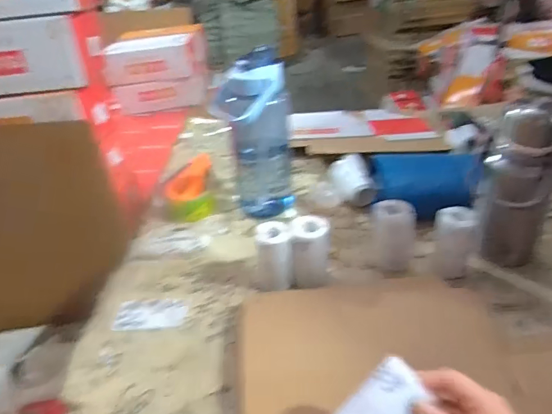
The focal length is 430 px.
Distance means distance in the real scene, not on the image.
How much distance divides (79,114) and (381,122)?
75.0 centimetres

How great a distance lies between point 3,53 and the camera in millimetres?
632

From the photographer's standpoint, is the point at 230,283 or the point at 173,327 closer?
the point at 173,327

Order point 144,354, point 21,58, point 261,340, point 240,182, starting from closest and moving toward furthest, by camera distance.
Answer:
point 261,340
point 144,354
point 21,58
point 240,182

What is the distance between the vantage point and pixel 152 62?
1488 mm

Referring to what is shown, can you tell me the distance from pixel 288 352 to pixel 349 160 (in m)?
0.448

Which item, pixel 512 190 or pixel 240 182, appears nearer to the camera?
pixel 512 190

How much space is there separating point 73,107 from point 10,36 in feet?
0.439

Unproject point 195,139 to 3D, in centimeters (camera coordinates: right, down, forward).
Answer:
(-22.6, -19.0, 118.4)

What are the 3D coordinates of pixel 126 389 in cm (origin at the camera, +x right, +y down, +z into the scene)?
(-18.5, 22.3, 53.7)

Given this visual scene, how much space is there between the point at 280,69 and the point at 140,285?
16.24 inches

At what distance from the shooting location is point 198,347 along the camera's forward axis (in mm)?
584

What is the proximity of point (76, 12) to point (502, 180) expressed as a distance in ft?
2.219

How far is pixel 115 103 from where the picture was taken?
1.524 m

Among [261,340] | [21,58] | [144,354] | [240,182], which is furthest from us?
[240,182]

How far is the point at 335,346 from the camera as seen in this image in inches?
19.83

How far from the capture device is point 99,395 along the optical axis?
526 mm

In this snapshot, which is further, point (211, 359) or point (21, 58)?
point (21, 58)

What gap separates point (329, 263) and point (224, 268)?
0.168 meters

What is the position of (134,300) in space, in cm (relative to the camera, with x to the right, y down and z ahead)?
(-21.5, 14.0, 64.9)

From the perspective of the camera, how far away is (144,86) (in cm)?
151.7

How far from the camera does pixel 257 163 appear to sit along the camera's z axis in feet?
2.518

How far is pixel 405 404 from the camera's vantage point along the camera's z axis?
367 mm
